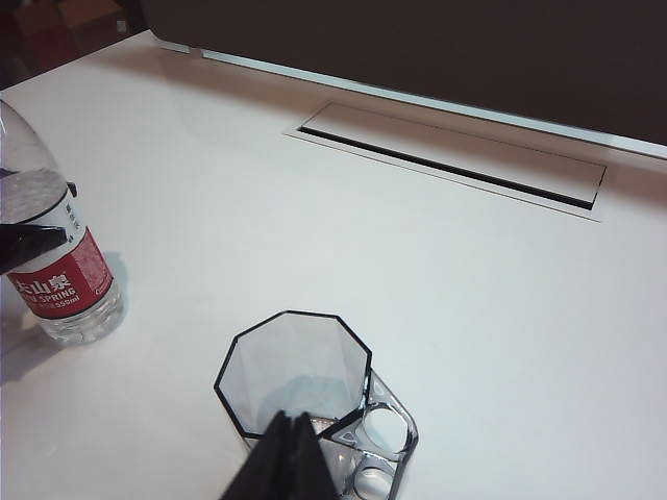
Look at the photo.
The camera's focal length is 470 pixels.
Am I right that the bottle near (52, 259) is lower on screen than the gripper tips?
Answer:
no
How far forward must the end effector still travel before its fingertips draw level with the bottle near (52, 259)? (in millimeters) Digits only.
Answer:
199
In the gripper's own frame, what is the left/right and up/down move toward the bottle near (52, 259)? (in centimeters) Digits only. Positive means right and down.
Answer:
[-18.6, 9.0]
